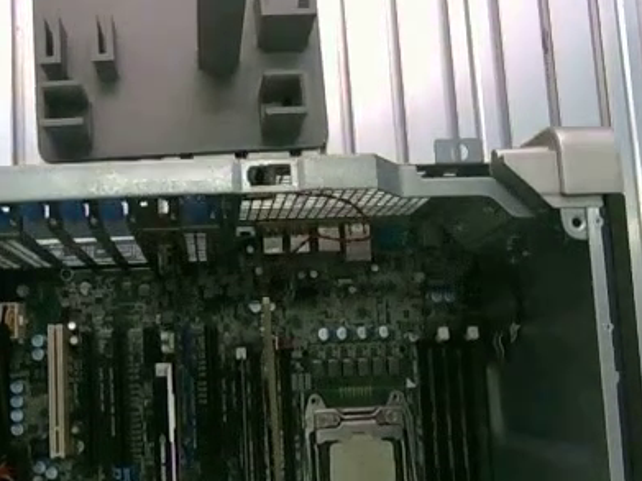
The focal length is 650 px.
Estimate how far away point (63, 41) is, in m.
0.454
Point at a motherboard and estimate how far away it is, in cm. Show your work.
Location: (284, 388)
Endpoints: (30, 454), (486, 417)
Span in the image = √((486 - 30)² + (454 - 417)²) = 457 px
True span ≈ 30.6 cm
Depth = focal length · true span / span in the image = 650 · 30.6 / 457 = 43.5 cm
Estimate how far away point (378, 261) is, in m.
0.450
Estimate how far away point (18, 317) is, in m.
0.414
